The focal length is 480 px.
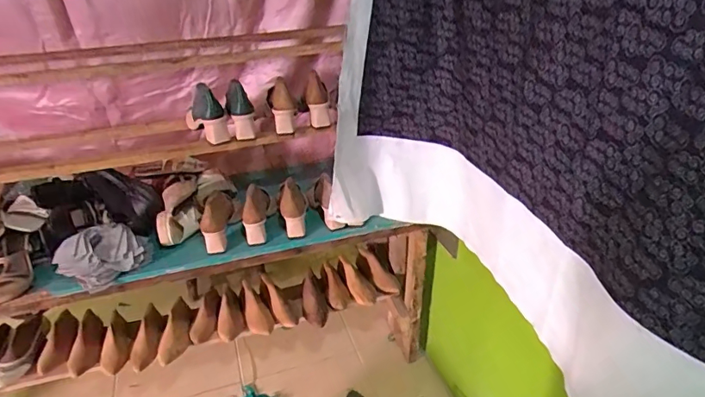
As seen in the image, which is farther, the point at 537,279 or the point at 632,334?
the point at 537,279

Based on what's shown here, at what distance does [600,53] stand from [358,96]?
61.4cm

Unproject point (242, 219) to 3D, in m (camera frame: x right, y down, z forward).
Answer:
(-0.290, 0.056, 1.266)

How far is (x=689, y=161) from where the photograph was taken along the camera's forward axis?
56.5 cm

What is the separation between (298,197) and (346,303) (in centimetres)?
41.5

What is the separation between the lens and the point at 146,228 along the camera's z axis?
1.234m

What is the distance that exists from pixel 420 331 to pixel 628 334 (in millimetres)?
948

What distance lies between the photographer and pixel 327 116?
1.299 meters

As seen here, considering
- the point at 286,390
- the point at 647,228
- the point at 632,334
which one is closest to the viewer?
the point at 647,228

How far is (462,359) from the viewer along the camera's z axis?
154.0cm

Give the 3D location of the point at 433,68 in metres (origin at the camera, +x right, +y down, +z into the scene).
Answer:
(0.208, -0.331, 1.223)

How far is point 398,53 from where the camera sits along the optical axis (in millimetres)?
1224

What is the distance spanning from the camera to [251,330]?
1.497m

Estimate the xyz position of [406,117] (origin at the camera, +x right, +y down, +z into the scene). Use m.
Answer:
(0.142, -0.212, 1.263)

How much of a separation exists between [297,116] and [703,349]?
1074 millimetres

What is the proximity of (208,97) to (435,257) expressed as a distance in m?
0.785

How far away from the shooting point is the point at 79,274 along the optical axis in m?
1.096

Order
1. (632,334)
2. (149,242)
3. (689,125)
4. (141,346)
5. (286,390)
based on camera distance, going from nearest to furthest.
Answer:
(689,125), (632,334), (149,242), (141,346), (286,390)

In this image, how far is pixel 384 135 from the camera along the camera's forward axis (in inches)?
50.56

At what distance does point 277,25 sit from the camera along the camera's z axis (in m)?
1.399

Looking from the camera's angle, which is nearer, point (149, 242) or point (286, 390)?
point (149, 242)

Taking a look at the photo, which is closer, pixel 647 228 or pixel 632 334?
pixel 647 228

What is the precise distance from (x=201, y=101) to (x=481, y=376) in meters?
1.161
